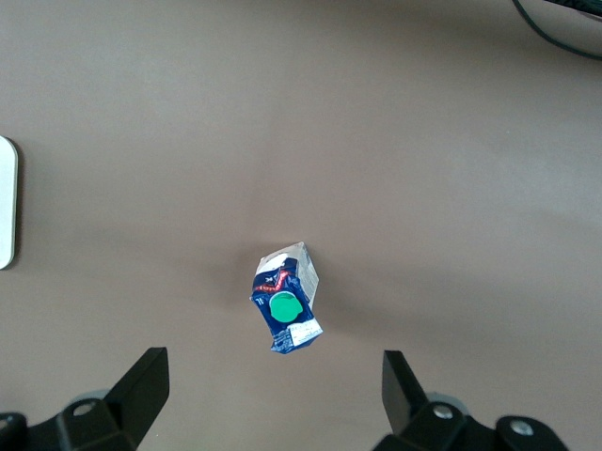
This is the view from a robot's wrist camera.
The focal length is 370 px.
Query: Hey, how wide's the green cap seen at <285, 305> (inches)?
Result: 1.3 in
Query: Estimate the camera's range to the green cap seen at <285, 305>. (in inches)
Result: 15.3 in
